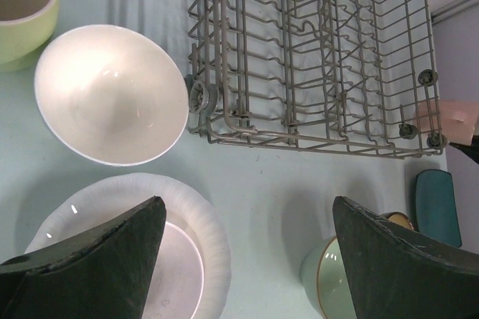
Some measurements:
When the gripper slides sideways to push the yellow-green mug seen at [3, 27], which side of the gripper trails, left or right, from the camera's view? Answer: right
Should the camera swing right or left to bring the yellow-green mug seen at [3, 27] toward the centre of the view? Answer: left
